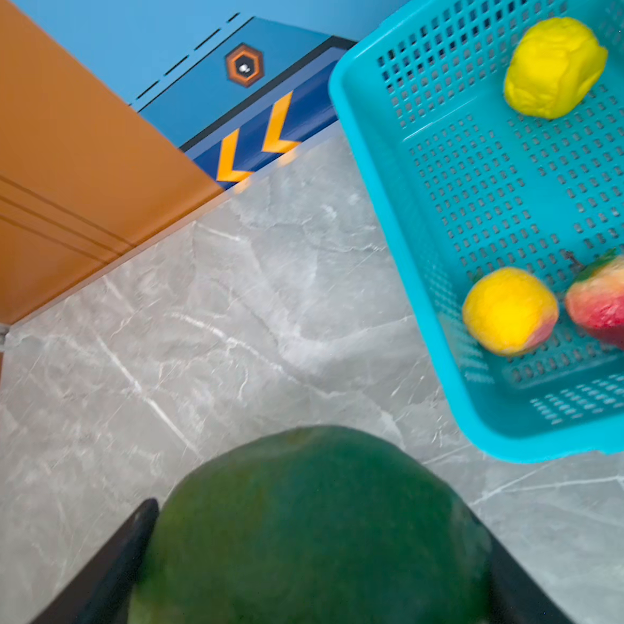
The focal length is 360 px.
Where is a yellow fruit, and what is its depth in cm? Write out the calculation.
Position in the image: (557, 64)
Endpoints: (516, 47), (588, 90)
Span in pixels = sqrt((588 - 516)**2 + (90 - 47)**2) = 84 px
Real span ~ 7.0 cm
Distance from the camera = focal length * real span / span in pixels = 360 * 7.0 / 84 = 30.0 cm
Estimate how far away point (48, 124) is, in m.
0.422
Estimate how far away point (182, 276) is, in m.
0.531
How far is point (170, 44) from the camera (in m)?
0.374
